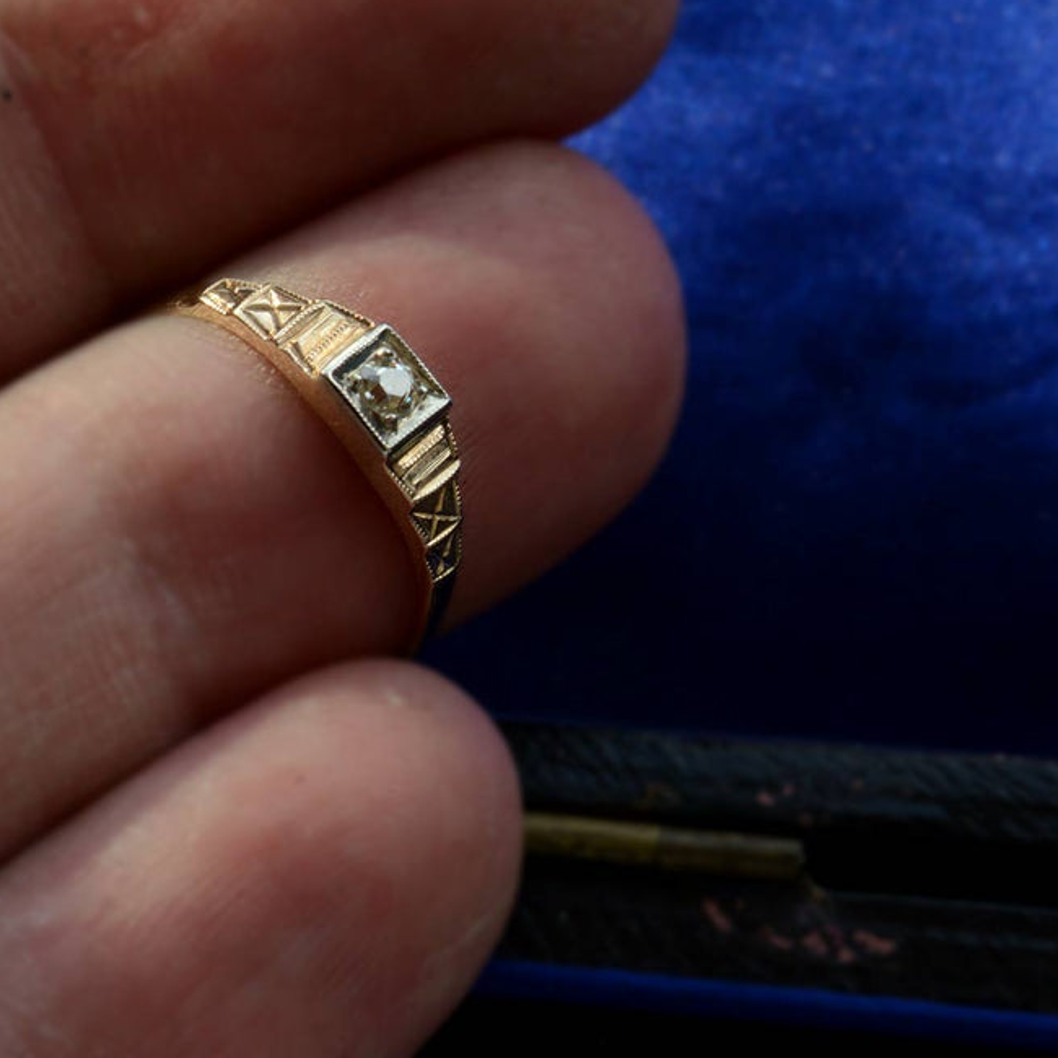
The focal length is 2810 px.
Give the 3D distance separating the gold ring at (362, 412) and the spot at pixel (941, 314). I need it in centimeters. -> 3.7 centimetres.
Find which of the square setting at (388, 386) and the spot at pixel (941, 314) lies farther from the camera. -> The spot at pixel (941, 314).
Tell me how far into the scene the gold ring at (362, 412) sits, measured from the camera. I need it in centimeters. -> 11.6 centimetres.
camera distance: the spot at pixel (778, 41) less than the spot at pixel (824, 883)? -> No.
does the camera sit more than 5 centimetres from the spot at pixel (48, 12) -> Yes.
How much distance lies between the spot at pixel (824, 883) and the square setting at (388, 386), point to point (centimeters)? -> 3.1 centimetres.
Could you work out the distance between the spot at pixel (778, 41) and the spot at pixel (48, 12) (centimeters)? -> 4.2 centimetres.
